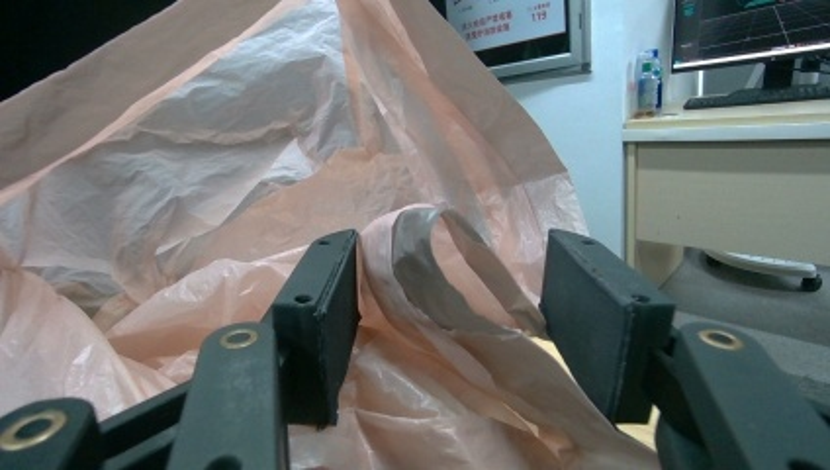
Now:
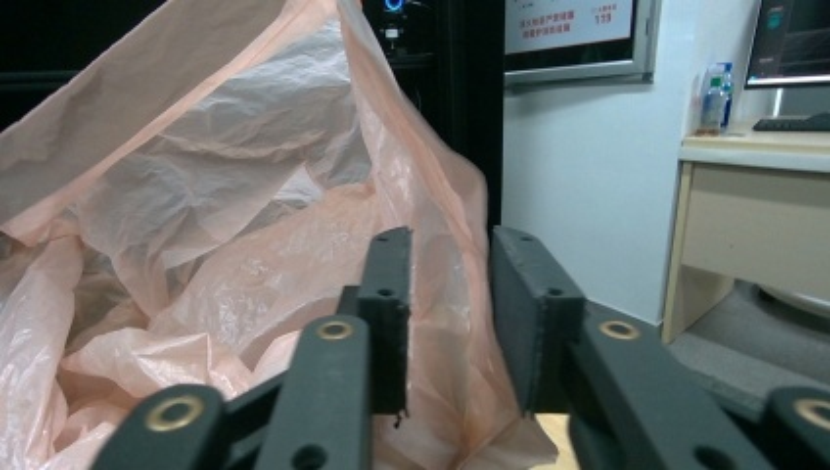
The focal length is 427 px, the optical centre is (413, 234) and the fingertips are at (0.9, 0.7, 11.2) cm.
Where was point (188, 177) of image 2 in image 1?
[179, 169]
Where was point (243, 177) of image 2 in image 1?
[238, 161]
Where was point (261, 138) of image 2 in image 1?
[248, 119]
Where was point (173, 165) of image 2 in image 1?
[162, 160]
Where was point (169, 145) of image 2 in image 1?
[160, 141]
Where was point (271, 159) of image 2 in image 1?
[265, 140]
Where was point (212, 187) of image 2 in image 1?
[203, 174]
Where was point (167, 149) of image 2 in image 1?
[158, 145]
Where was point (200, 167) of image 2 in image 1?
[194, 158]
